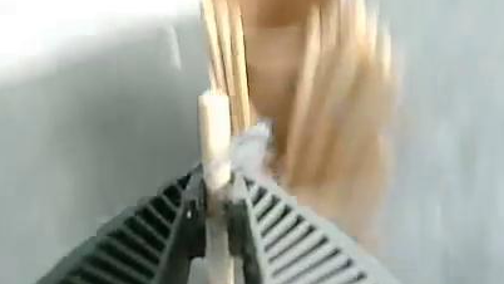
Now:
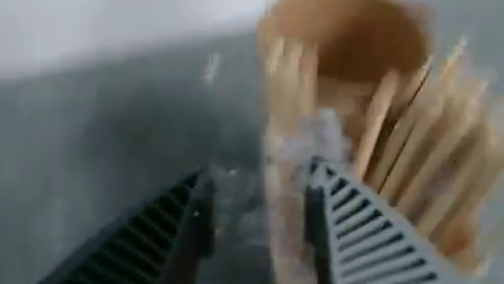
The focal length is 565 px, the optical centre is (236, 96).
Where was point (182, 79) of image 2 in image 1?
[145, 67]
